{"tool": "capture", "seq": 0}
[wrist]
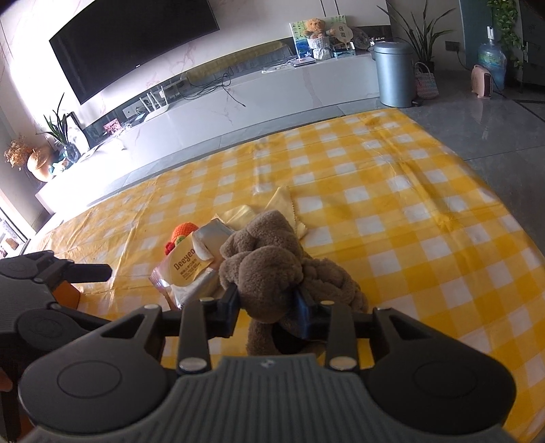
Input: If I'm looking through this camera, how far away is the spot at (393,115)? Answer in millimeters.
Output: About 433 millimetres
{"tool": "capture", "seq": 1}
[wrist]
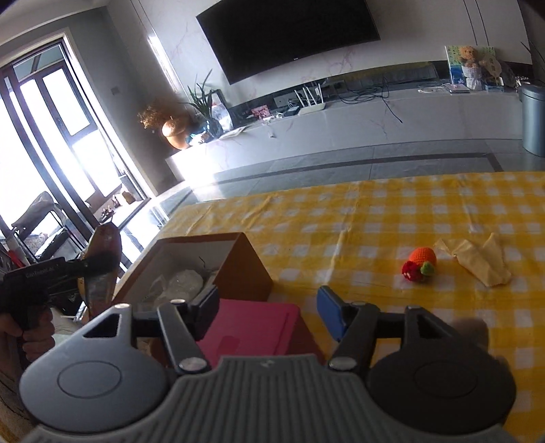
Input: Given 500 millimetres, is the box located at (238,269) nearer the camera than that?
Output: Yes
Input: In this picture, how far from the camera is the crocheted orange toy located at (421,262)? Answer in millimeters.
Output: About 295 millimetres
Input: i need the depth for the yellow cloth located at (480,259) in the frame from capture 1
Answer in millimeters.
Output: About 264 millimetres
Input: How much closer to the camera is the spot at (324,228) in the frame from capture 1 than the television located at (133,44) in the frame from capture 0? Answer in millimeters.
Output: 693 millimetres
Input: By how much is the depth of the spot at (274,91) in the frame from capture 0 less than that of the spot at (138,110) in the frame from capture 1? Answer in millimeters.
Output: 859 millimetres
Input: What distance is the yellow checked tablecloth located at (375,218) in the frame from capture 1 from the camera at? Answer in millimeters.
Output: About 441 millimetres
